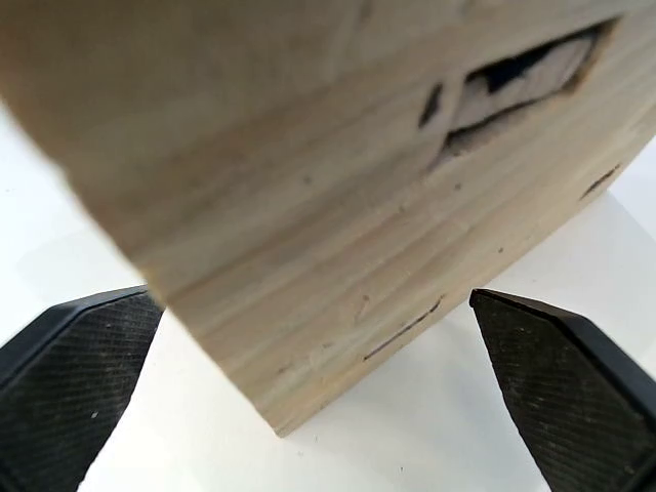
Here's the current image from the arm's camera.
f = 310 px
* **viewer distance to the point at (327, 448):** 5 inches
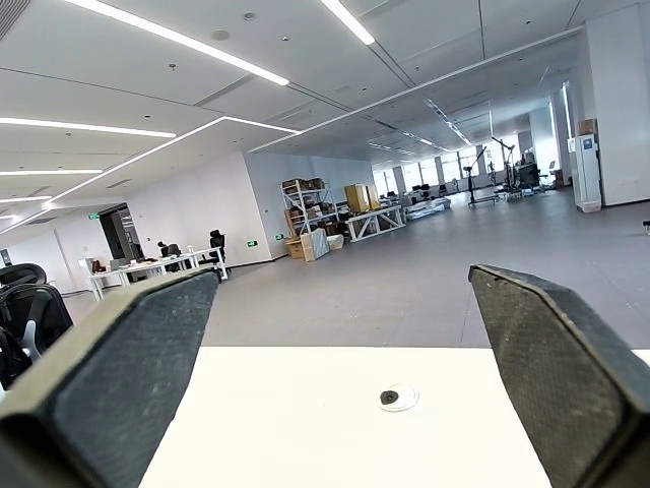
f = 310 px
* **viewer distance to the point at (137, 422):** 3 inches
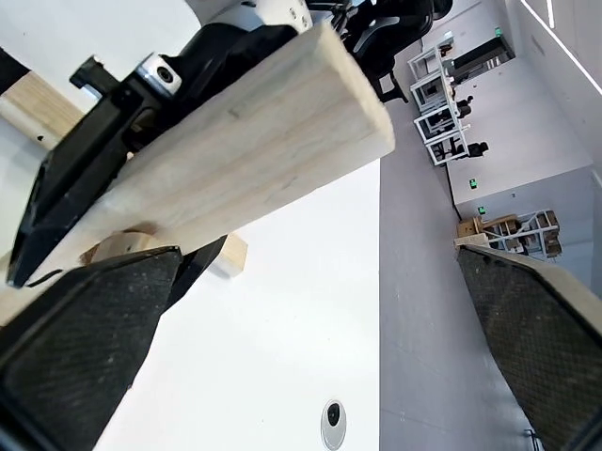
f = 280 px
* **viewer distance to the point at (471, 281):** 4 inches
